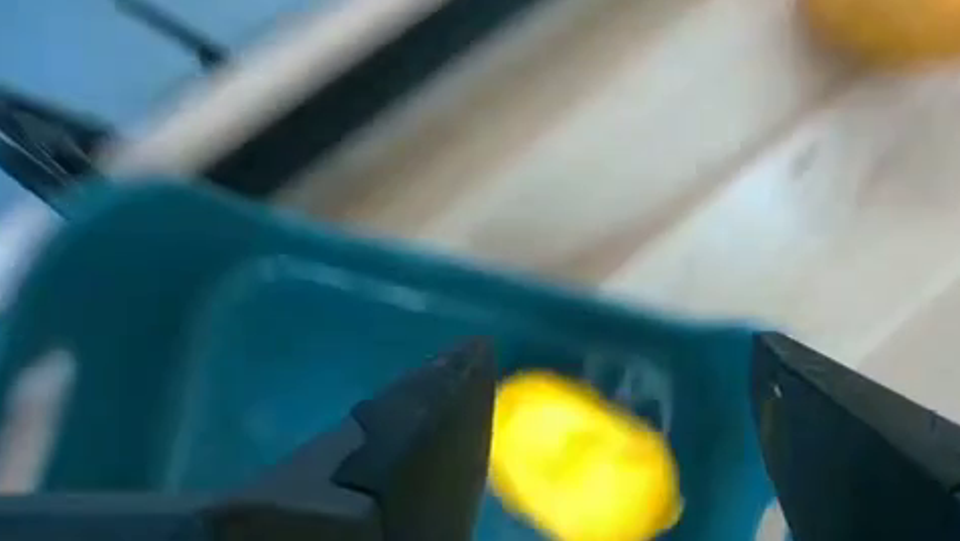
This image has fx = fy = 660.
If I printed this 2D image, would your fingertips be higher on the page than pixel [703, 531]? yes
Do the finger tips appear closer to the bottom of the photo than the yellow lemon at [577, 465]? no
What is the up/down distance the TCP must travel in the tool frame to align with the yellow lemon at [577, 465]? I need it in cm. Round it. 7 down
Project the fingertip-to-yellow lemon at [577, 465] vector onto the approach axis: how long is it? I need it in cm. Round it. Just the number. 7
